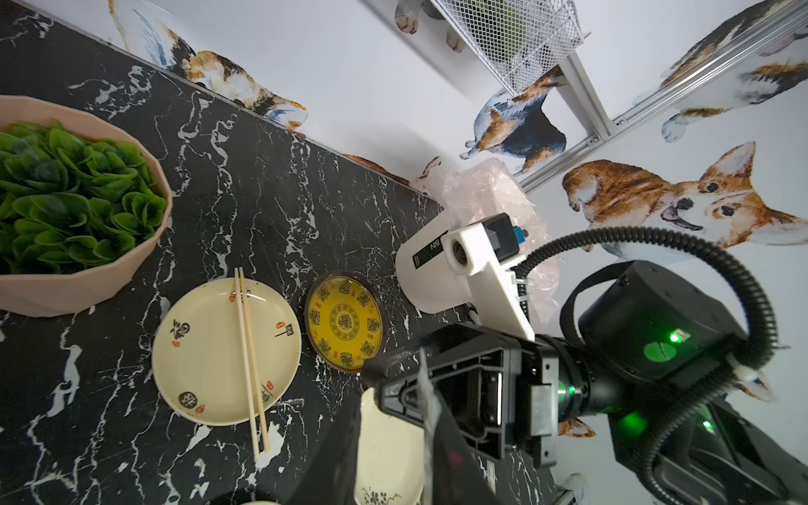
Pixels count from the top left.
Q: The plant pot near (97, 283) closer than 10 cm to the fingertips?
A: No.
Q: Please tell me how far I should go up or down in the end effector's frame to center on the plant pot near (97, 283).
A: Down: 3.0 cm.
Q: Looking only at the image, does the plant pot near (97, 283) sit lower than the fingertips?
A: No.
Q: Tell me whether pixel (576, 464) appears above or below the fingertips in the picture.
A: Below.
